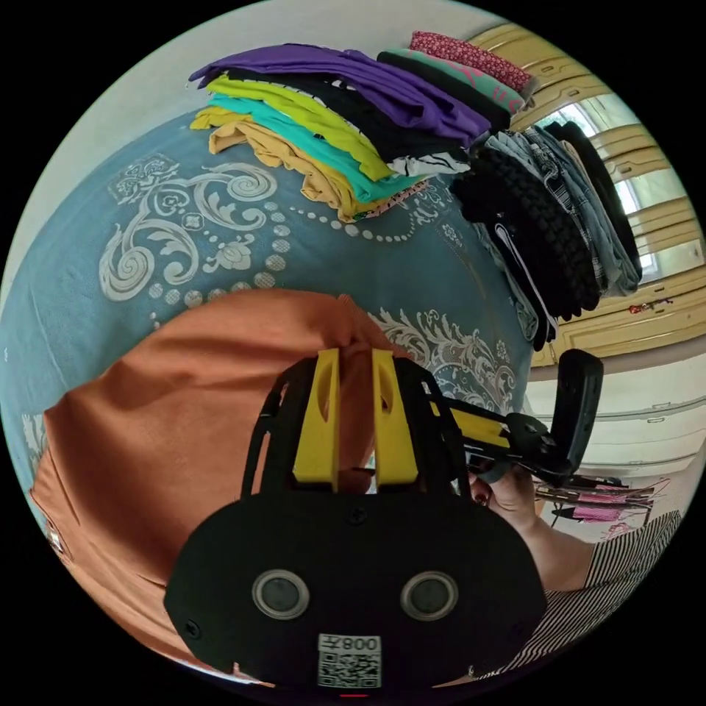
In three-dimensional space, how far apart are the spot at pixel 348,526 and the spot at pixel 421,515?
2.0 cm
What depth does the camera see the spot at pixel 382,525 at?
4.4 cm
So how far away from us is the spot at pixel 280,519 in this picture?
4.5 cm
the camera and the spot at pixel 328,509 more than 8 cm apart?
no
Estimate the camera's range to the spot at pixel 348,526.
4.4 cm
